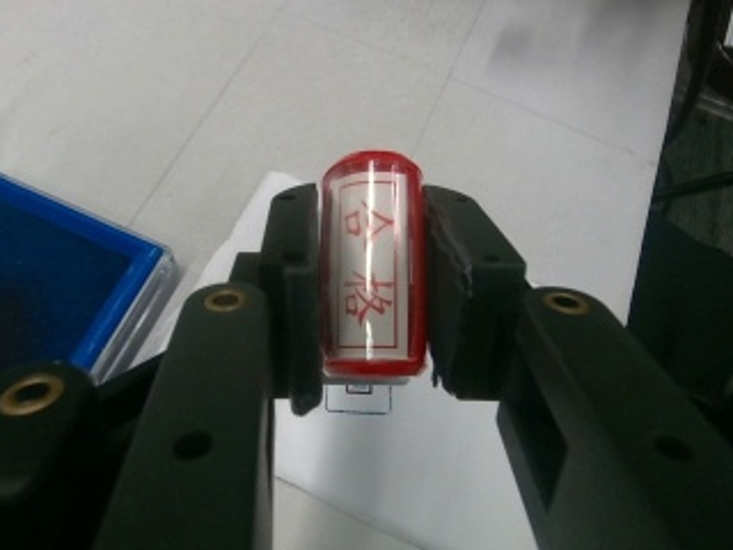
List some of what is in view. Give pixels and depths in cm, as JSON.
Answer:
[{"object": "red stamp", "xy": [372, 276], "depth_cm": 10.2}]

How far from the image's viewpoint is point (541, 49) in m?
0.266

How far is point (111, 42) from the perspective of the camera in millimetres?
226

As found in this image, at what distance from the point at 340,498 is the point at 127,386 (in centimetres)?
11.3

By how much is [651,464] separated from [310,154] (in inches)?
7.40

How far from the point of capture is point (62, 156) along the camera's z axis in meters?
0.199

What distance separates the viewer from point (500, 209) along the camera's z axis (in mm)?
221

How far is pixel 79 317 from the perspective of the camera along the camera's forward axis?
16.3cm

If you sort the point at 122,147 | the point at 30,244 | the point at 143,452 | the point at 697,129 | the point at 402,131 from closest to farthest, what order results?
the point at 143,452 → the point at 30,244 → the point at 122,147 → the point at 402,131 → the point at 697,129

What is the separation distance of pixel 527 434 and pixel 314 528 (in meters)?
0.109

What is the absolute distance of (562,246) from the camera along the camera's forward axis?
0.219 meters

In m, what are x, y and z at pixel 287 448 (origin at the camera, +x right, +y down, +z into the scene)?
(-0.027, 0.059, 0.168)

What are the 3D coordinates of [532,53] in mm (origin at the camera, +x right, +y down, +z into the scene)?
(86, -115, 263)

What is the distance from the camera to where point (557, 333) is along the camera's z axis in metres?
0.074

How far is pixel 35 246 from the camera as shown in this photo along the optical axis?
0.558ft

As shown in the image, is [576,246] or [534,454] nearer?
[534,454]

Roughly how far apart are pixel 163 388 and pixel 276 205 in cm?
5.3

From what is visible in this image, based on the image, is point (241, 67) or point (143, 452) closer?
point (143, 452)
